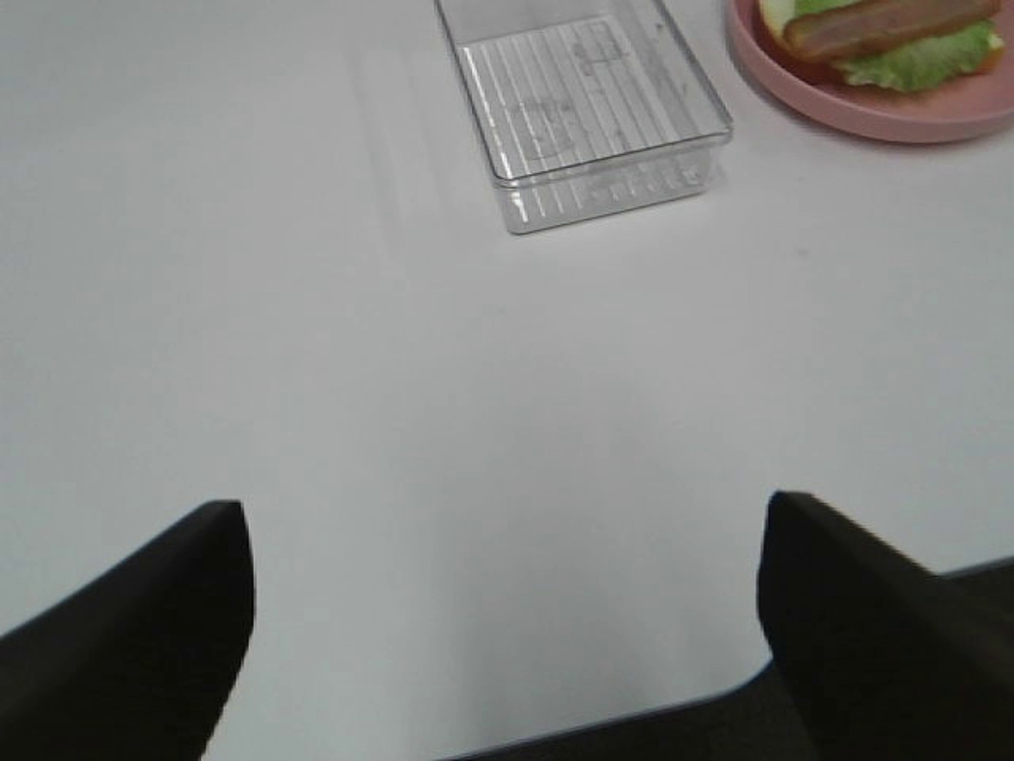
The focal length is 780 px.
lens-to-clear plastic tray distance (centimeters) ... 50.2
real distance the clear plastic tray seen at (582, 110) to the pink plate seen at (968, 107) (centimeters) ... 23.0
